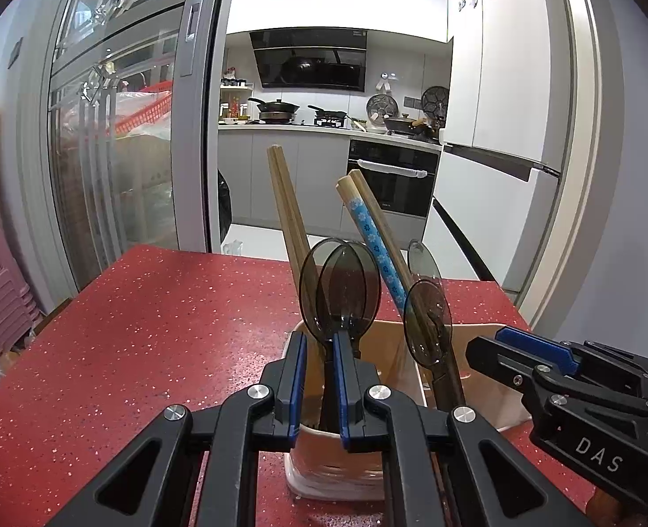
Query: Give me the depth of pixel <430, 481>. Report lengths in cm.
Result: ~4.3 cm.
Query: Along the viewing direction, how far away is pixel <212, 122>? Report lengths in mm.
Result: ~419 mm.
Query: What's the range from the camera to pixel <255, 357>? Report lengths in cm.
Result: ~28.4 cm.
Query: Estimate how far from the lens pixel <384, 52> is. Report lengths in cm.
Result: ~169.3 cm.
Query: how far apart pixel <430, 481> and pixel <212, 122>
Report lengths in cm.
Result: ~53.4 cm.
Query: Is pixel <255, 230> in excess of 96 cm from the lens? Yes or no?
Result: Yes.
